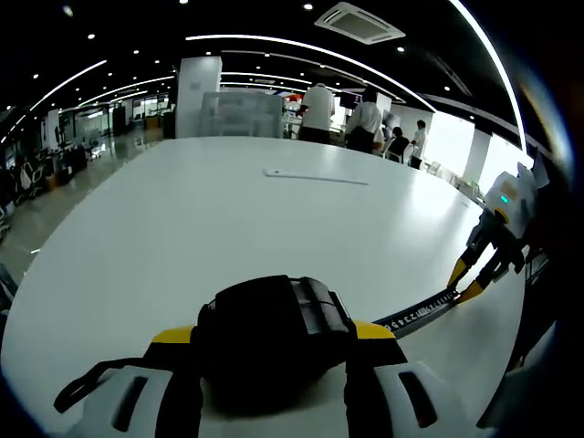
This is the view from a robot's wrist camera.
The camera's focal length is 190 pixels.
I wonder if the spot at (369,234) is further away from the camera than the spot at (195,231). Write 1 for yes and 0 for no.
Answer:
1
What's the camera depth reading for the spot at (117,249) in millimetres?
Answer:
176 millimetres
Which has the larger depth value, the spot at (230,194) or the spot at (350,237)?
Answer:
The spot at (230,194)
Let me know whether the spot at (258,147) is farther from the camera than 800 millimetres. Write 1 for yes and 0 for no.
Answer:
0
